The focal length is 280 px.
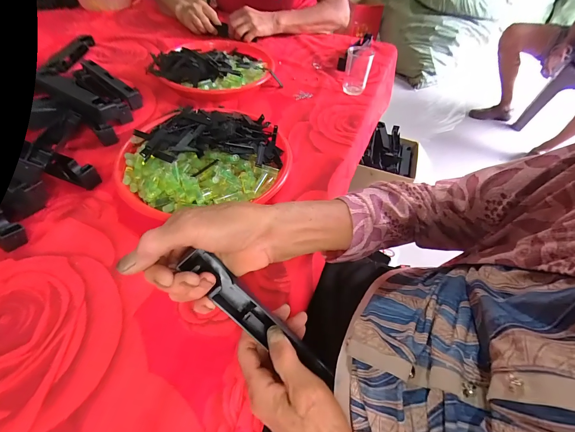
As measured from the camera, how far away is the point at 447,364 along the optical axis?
0.220 meters

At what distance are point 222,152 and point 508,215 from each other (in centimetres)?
34.7

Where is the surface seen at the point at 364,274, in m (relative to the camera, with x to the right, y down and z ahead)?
(0.112, 0.085, 0.415)

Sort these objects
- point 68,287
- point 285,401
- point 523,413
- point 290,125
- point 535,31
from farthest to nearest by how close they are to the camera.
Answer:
point 535,31 → point 290,125 → point 68,287 → point 285,401 → point 523,413

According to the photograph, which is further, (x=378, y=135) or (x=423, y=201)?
(x=378, y=135)

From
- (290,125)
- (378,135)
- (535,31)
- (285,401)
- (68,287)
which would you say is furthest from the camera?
(535,31)

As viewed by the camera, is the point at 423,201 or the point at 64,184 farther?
the point at 64,184

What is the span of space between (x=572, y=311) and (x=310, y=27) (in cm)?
89.5

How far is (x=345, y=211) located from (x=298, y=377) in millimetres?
154

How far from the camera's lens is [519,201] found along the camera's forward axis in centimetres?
25.2

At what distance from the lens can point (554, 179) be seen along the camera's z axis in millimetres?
226

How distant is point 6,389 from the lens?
259 millimetres

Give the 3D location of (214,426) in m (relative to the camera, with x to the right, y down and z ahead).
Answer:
(-0.066, 0.190, 0.255)

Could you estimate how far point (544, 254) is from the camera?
214mm

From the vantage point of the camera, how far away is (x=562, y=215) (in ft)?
0.725

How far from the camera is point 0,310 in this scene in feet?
0.987

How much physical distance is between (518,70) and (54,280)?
7.716 feet

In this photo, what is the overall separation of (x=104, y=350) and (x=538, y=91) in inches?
97.30

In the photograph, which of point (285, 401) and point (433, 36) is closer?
point (285, 401)

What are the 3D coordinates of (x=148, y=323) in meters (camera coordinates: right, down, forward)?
(-0.146, 0.113, 0.297)

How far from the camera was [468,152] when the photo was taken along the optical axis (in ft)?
5.560

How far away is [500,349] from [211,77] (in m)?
0.596

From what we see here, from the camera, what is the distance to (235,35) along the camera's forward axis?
0.712 metres
